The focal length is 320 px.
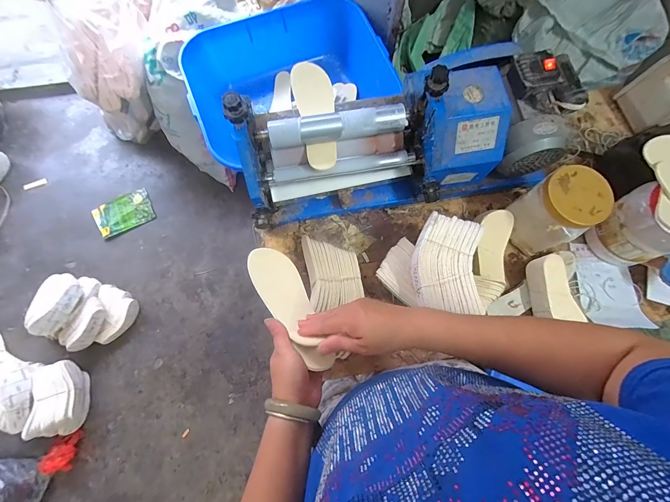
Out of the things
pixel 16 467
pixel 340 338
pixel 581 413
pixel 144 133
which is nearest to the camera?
pixel 581 413

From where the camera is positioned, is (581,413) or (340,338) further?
(340,338)

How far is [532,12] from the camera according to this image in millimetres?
1164

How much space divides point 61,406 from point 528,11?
89.15 inches

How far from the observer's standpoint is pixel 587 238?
721 millimetres

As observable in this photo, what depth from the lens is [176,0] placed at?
43.27 inches

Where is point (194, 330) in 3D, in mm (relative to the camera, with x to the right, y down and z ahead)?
(-605, 340, 1378)

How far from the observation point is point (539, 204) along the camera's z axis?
60.2cm

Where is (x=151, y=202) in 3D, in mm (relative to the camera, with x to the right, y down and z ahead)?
(-877, -233, 1533)

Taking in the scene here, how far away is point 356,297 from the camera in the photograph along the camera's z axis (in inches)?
25.01

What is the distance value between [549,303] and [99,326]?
5.051 ft

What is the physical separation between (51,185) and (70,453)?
3.955 feet

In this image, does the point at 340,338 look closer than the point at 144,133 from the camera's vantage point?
Yes

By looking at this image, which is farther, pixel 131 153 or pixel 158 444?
pixel 131 153

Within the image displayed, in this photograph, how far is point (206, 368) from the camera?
1345 millimetres

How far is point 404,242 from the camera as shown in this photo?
665 millimetres

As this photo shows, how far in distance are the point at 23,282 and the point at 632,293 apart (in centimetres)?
221.3

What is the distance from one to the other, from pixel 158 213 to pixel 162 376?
734mm

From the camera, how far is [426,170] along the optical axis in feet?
2.049

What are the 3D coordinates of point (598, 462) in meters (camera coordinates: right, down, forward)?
(0.135, 0.108, 0.164)

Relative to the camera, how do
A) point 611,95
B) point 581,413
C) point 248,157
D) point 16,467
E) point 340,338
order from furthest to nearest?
1. point 16,467
2. point 611,95
3. point 248,157
4. point 340,338
5. point 581,413

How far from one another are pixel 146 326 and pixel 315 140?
1.208m

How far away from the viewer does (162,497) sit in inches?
47.64
